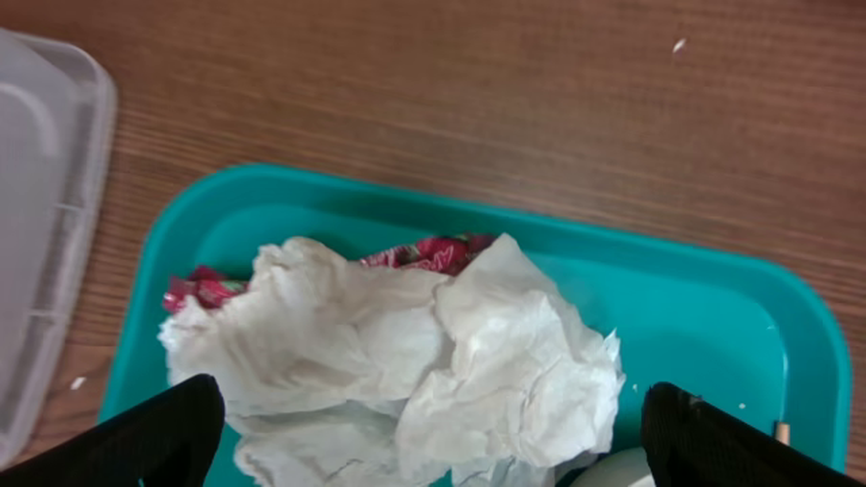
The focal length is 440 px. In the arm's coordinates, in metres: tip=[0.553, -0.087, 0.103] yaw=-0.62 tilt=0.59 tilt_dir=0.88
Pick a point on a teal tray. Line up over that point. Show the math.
Teal tray: pixel (728, 332)
Where the gripper would land: (423, 364)
Offset right in the picture ≈ 0.139 m
Offset up in the picture ≈ 0.008 m
Picture right, in the arm's axes = (cos(yaw), sin(yaw)) = (cos(-0.62), sin(-0.62)) = (0.814, -0.581)
Picture up, in the arm's axes = (-sin(yaw), cos(yaw)) = (0.581, 0.814)
Move = offset right × picture right + offset up × picture up = 0.139 × (0.814, -0.581) + 0.008 × (0.581, 0.814) = (0.118, -0.074) m
Goal = tip + move = (0.553, -0.087) + (0.118, -0.074) = (0.671, -0.161) m
Distance to move = √(0.118² + (-0.074)²) = 0.139 m
Already lined up (within 0.02 m)? 0.139 ≥ 0.02, so no
